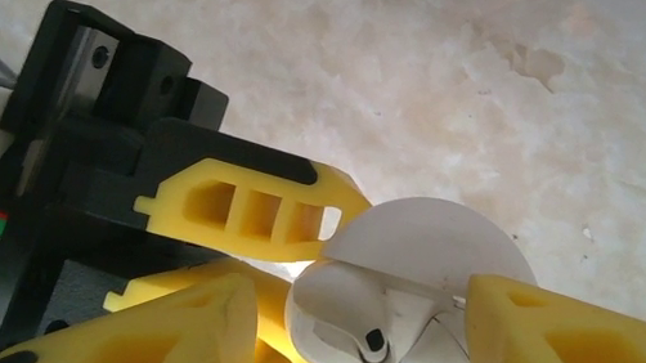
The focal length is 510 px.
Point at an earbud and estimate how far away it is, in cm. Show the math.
Position in the image: (341, 295)
Opposite edges: (310, 267), (388, 353)
Apparent size = sqrt((388 - 310)**2 + (353 - 267)**2) = 116 px
Physical size ~ 2.3 cm
Depth = focal length * physical size / apparent size = 510 * 2.3 / 116 = 10.1 cm
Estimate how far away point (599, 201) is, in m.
0.367
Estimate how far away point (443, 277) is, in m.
0.103
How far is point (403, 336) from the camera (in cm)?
10.3
